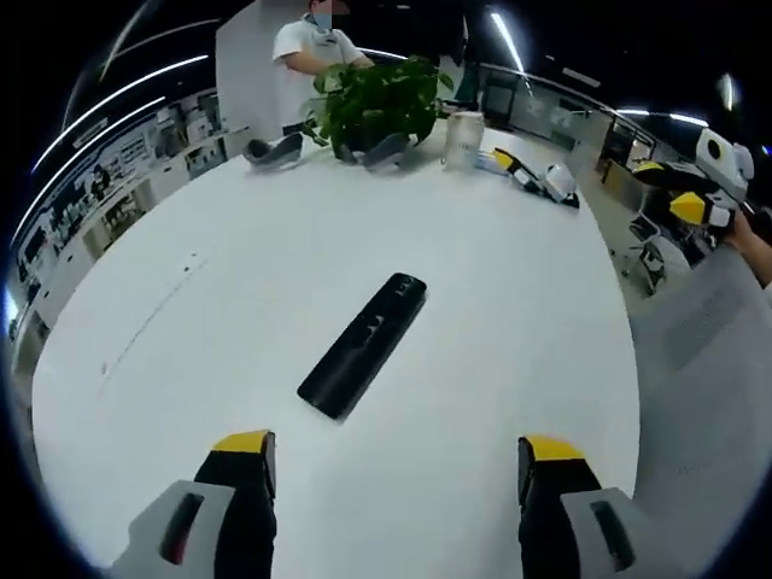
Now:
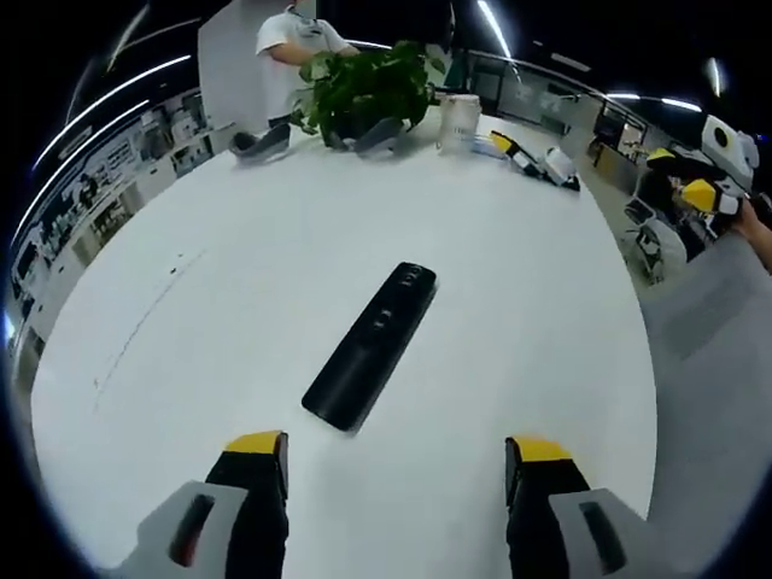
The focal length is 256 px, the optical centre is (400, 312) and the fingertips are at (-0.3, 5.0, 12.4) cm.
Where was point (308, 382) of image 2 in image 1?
[305, 376]
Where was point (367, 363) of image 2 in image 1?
[358, 361]
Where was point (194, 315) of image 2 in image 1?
[204, 312]
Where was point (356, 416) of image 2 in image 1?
[345, 407]
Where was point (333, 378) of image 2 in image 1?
[327, 372]
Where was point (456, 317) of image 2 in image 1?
[443, 324]
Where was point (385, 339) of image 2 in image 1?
[376, 340]
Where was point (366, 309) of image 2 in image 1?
[360, 314]
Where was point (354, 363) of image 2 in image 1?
[347, 360]
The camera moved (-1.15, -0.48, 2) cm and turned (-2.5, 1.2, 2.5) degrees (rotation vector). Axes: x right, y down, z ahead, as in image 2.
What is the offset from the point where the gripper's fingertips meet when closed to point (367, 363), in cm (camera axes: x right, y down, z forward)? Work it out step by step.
In image 1: (358, 361)
Lens distortion: small
With the camera's turn undone = (358, 361) rotated by (2.5, -1.2, -2.5) degrees = (355, 352)
Shift in x = 355 − 367 = -12 px
Pixels from centre = 355 − 400 = -45 px
Depth = (focal length × move right − pixels from centre × move ahead) / shift = (256 × (-1.15) − (-45) × 2) / (-12) = (-294.4 − (-90)) / (-12) = -204.4 / (-12) = 17.0 cm
Right of the camera = (x − centre x) × depth / focal length = (367 − 400) × 17.0 / 256 = -2.2 cm
Down from the camera = (y − centre y) × depth / focal length = (363 − 312) × 17.0 / 256 = 3.4 cm
Offset = (right, down, depth) − fingertips = (-2.2, 3.4, 17.0) − (-0.3, 5.0, 12.4) = (-1.9, -1.6, 4.6) cm
Would the fingertips close on that exact spot? no
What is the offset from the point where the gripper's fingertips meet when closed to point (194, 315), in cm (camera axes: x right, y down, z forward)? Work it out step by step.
In image 1: (204, 312)
Lens distortion: too large to triangulate
Depth by eye ≈ 19.9 cm
Right of the camera ≈ -21.0 cm
Down from the camera ≈ 0.3 cm
Offset = (right, down, depth) − fingertips = (-21.0, 0.3, 19.9) − (-0.3, 5.0, 12.4) = (-20.7, -4.7, 7.5) cm
Would the fingertips close on that exact spot? no
